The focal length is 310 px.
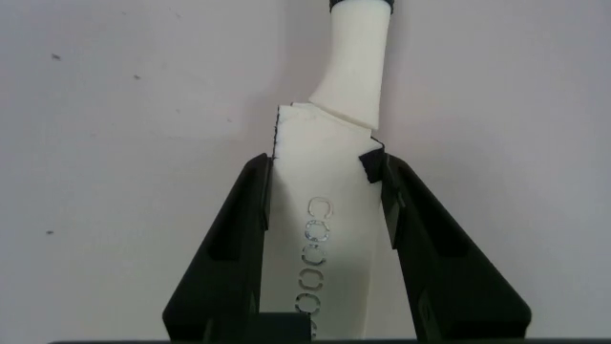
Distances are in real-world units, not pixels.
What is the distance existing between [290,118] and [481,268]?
0.08 meters

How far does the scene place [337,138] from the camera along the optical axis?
0.388 feet

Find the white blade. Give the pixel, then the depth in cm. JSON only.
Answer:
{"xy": [328, 234], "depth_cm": 11.8}

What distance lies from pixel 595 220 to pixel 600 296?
35 millimetres

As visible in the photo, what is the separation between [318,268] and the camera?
117mm

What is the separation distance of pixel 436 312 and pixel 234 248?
52 millimetres

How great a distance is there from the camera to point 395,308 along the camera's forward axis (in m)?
0.14

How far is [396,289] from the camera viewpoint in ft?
0.47

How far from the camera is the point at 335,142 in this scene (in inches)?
4.65

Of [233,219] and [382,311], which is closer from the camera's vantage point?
[233,219]

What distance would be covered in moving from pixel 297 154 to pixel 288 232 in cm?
3.0

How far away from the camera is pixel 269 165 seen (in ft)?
0.38

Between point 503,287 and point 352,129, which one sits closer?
point 503,287

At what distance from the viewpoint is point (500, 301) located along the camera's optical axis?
0.220 ft

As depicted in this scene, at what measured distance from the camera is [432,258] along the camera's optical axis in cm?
7.7

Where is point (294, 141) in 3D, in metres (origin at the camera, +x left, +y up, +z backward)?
(0.003, 0.012, -0.117)

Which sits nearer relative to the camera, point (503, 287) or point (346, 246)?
point (503, 287)

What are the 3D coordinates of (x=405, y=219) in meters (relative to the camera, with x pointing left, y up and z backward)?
(-0.031, -0.014, -0.096)
